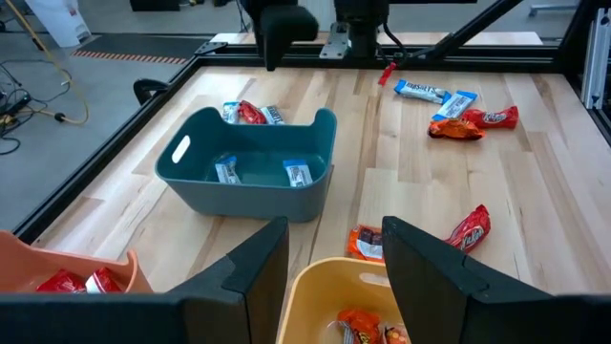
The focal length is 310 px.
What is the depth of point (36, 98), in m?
2.49
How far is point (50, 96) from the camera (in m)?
2.48
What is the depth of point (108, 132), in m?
2.07
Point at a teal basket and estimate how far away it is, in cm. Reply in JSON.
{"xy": [208, 139], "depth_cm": 44.2}
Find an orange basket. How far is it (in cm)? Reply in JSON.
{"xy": [31, 264], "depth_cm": 33.2}
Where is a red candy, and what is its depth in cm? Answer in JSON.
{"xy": [487, 119], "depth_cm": 45.2}
